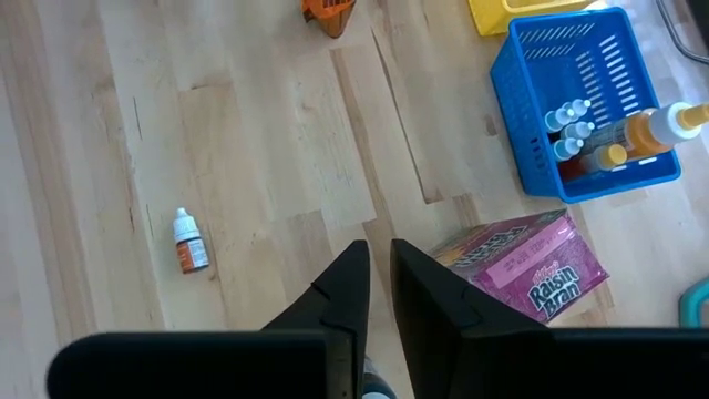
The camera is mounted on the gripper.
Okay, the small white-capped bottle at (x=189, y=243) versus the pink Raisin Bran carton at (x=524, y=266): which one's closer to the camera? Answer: Comparing the small white-capped bottle at (x=189, y=243) and the pink Raisin Bran carton at (x=524, y=266), the smaller distance from the camera belongs to the pink Raisin Bran carton.
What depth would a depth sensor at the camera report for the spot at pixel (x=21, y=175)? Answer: Seen from the camera, the spot at pixel (x=21, y=175) lies at a depth of 26.5 centimetres.
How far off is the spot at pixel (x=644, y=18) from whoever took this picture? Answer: The estimated depth of the spot at pixel (x=644, y=18) from the camera is 37.8 centimetres.
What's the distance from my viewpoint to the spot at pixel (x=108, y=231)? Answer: The range from the camera to the spot at pixel (x=108, y=231) is 26.8 centimetres.
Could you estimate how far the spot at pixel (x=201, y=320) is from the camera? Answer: From the viewpoint of this photo, the spot at pixel (x=201, y=320) is 26.8 centimetres away.
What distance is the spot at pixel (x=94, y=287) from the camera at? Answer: Seen from the camera, the spot at pixel (x=94, y=287) lies at a depth of 26.1 centimetres.
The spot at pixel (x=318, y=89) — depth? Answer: From the lens, the spot at pixel (x=318, y=89) is about 31.1 centimetres away.
